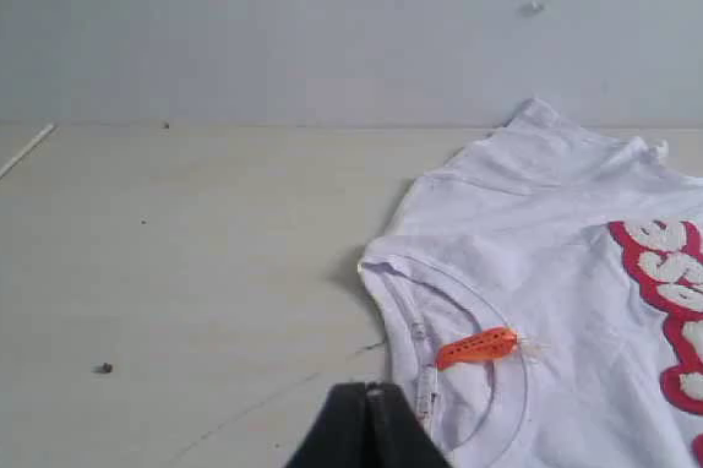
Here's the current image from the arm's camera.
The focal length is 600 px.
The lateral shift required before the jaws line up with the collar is 3 in to the right.
